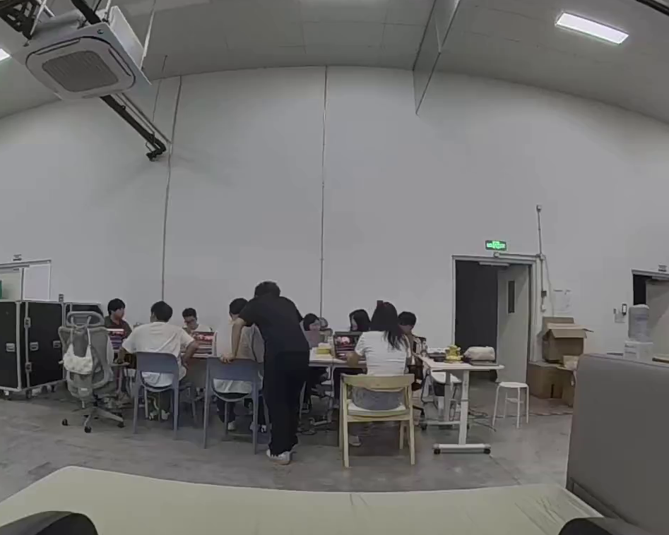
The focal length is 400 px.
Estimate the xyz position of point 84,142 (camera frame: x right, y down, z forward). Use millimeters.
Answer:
(-4566, -2474, 6356)

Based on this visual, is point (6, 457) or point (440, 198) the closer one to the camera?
point (6, 457)

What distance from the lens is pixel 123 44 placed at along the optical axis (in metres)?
2.816

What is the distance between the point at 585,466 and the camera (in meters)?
1.088

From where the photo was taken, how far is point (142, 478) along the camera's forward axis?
1.264 meters

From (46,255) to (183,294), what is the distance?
9.569 ft

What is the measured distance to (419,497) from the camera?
1211 millimetres

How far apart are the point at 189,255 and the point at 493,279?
5232 mm

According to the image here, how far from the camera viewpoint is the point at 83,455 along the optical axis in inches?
98.25

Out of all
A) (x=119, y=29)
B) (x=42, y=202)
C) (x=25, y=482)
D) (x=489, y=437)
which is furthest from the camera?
(x=42, y=202)

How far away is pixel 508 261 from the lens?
6203 millimetres

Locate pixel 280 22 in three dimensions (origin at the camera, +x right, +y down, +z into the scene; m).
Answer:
(-0.794, -3.730, 5.394)

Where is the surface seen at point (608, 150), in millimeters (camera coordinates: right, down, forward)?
(5244, -2445, 6482)

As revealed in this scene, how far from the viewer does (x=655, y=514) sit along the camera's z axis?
0.700 metres

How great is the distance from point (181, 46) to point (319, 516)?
684.6 centimetres

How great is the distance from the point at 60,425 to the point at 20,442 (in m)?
0.655

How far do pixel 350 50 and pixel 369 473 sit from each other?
6.228 m

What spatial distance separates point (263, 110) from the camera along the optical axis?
6.446 meters

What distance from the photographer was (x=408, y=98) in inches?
256.71

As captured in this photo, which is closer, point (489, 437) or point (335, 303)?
point (489, 437)

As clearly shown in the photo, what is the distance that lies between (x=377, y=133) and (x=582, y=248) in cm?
405.3

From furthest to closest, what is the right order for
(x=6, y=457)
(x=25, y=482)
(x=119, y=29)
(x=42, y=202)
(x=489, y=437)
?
1. (x=42, y=202)
2. (x=489, y=437)
3. (x=119, y=29)
4. (x=6, y=457)
5. (x=25, y=482)

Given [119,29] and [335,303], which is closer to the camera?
[119,29]
